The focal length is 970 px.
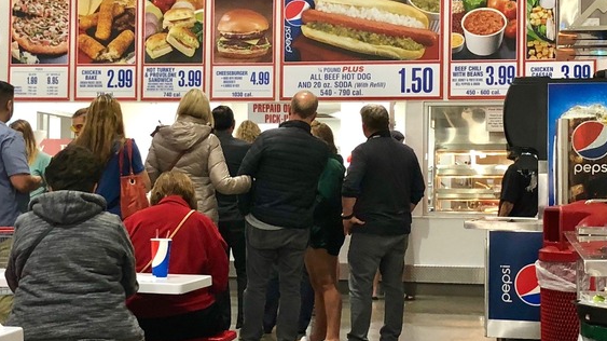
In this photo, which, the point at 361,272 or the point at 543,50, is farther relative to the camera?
the point at 543,50

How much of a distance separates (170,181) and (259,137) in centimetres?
160

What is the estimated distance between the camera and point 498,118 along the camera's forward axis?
935 centimetres

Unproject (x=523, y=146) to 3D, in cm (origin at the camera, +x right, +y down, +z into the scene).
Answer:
(139, -15, 619)

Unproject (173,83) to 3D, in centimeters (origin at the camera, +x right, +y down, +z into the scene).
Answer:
(-123, -82, 914)

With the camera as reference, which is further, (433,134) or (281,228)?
(433,134)

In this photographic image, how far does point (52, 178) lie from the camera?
3468 millimetres

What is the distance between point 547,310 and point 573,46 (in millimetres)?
1714

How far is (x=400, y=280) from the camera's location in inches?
248

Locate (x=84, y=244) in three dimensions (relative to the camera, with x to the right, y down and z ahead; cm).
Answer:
(-72, 24, 320)

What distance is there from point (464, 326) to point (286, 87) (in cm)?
278

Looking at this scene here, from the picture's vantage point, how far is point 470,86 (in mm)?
8775

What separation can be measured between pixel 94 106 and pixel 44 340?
220cm

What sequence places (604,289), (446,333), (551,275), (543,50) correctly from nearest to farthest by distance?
(604,289) < (551,275) < (446,333) < (543,50)

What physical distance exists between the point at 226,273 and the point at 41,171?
8.26ft

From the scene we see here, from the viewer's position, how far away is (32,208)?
3.31 metres

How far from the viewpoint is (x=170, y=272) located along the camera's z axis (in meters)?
4.27

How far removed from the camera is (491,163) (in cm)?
971

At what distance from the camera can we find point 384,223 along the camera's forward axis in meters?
6.13

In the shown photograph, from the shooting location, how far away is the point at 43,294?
10.5ft

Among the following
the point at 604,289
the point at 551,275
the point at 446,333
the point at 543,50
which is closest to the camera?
the point at 604,289

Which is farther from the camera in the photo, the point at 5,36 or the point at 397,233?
the point at 5,36

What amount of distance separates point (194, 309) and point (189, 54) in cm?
528
